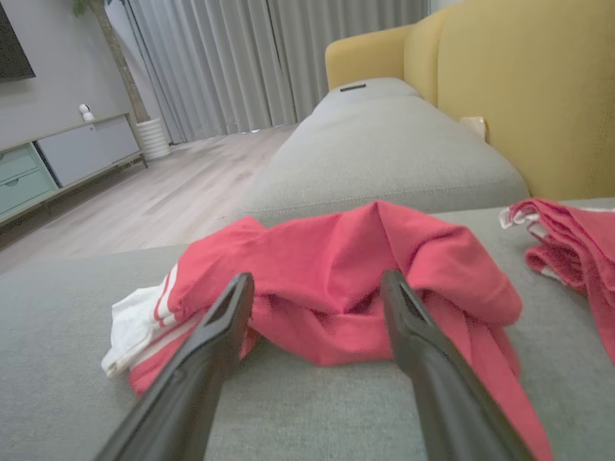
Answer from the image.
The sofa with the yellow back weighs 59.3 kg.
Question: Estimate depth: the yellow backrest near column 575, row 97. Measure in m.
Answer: ~0.44 metres.

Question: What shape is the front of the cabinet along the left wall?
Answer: rectangular

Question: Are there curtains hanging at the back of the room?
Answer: yes

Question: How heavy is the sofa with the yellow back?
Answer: 59.3 kg

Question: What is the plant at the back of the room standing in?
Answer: a white pot

